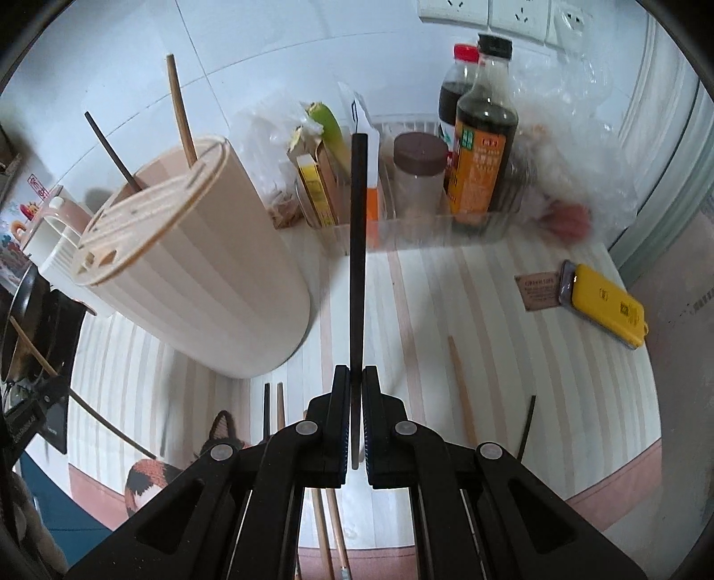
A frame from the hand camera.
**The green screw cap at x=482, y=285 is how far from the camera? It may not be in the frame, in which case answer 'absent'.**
absent

